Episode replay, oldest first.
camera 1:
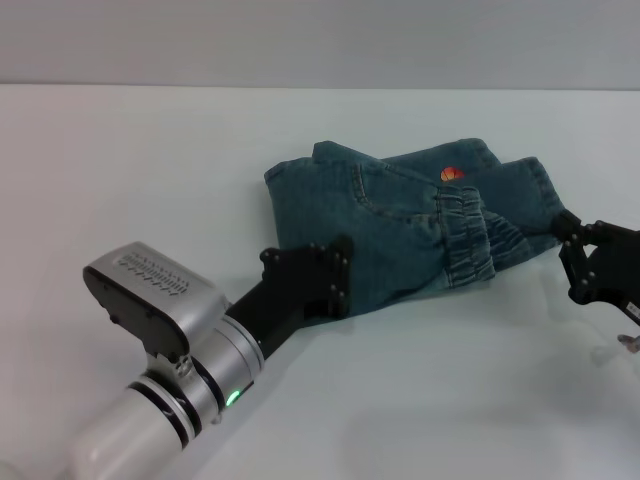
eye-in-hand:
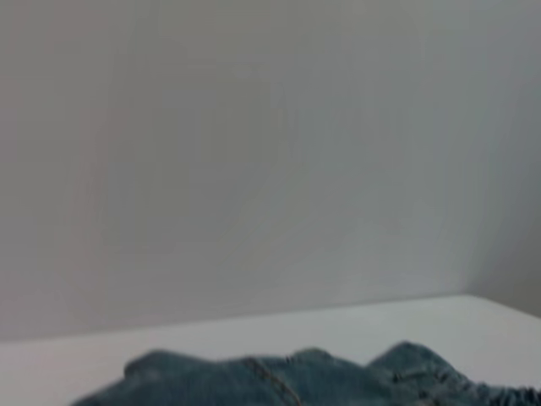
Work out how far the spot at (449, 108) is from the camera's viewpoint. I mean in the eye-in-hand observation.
around 63.5 cm

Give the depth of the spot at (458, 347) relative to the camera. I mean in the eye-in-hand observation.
around 52.0 cm

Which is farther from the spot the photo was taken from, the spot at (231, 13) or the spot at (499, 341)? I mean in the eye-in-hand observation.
the spot at (499, 341)

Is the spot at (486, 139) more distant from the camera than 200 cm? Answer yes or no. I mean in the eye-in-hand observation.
no

